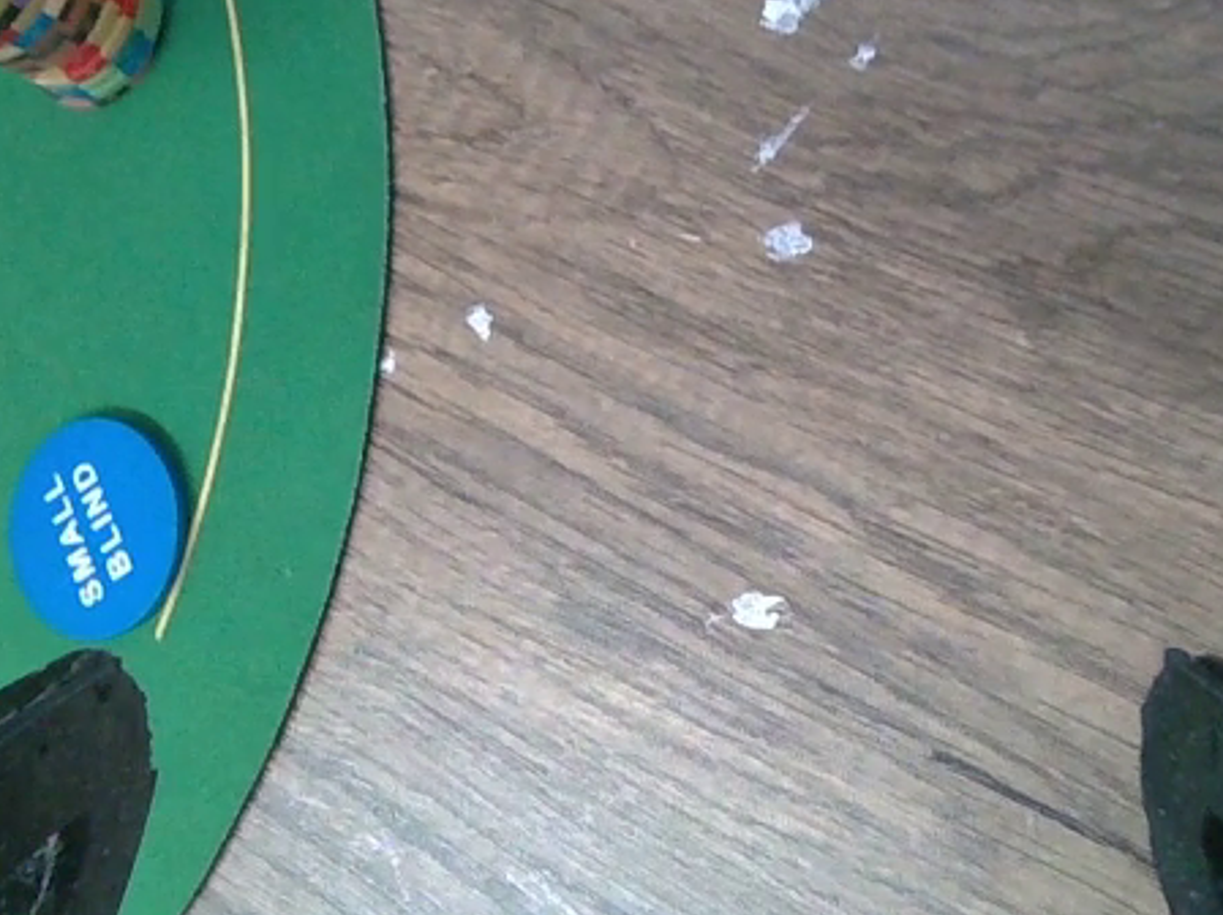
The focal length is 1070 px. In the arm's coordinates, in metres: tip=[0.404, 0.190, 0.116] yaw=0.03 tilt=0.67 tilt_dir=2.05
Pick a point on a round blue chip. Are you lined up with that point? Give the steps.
Round blue chip: at (93, 505)
Going straight down, the gripper lands at: (825, 611)
Gap right in the picture ≈ -0.162 m
Gap up in the picture ≈ 0.018 m
Picture right, in the arm's axes = (cos(yaw), sin(yaw)) = (cos(0.03), sin(0.03)) = (1.000, 0.030)
Picture up, in the arm's axes = (-sin(yaw), cos(yaw)) = (-0.030, 1.000)
Move = gap right × picture right + gap up × picture up = -0.162 × (1.000, 0.030) + 0.018 × (-0.030, 1.000) = (-0.163, 0.013) m
Goal = tip + move = (0.404, 0.190) + (-0.163, 0.013) = (0.241, 0.203) m
Length of the move = √((-0.163)² + 0.013²) = 0.164 m
Lined up (within 0.02 m)? 0.164 ≥ 0.02, so no
